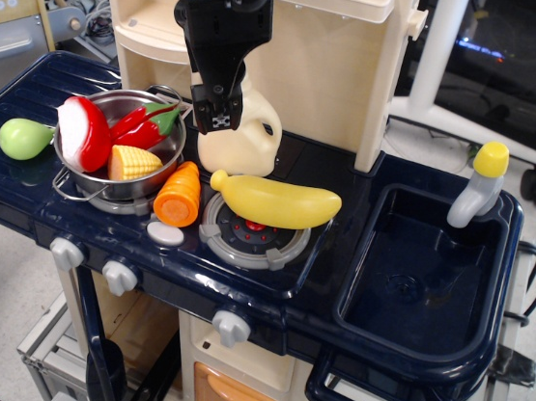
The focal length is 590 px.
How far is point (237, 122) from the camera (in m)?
0.352
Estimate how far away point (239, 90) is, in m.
0.334
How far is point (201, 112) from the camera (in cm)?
33.4
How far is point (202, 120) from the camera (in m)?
0.341
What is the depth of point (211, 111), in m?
0.335
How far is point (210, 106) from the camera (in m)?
0.331
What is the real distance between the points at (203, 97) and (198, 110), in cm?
0.8
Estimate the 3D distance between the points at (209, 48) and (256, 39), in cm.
2.7
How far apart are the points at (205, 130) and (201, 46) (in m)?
0.052
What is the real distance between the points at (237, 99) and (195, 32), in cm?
4.4
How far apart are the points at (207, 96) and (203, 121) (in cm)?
1.8
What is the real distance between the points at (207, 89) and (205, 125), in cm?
3.5
